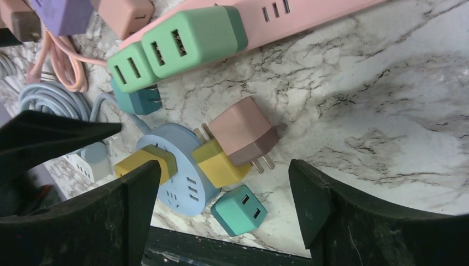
Q1. Imagine someone sliding the round blue socket hub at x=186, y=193 over to the pink power strip. Right or left, in the image?
[1] left
[2] right
A1. [2] right

Q2. camera frame: the location of the yellow plug at x=223, y=174 relative to the pink power strip at x=276, y=19, as left/right, up/down, forward/back distances?
[1] 3.4 cm left, 10.0 cm up, 8.7 cm forward
[2] 3.4 cm right, 10.0 cm up, 8.7 cm forward
[3] 3.4 cm right, 10.0 cm down, 8.7 cm forward
[4] 3.4 cm left, 10.0 cm down, 8.7 cm forward
A2. [4] 3.4 cm left, 10.0 cm down, 8.7 cm forward

Q3. i need to know: does the round blue socket hub go farther from the camera or closer to the camera when it's moved to the pink power strip?
[1] closer
[2] farther
A3. [1] closer

Q4. quick one: in the image, would the pink power strip go down or up to get to the round blue socket hub?
[1] up
[2] down
A4. [2] down

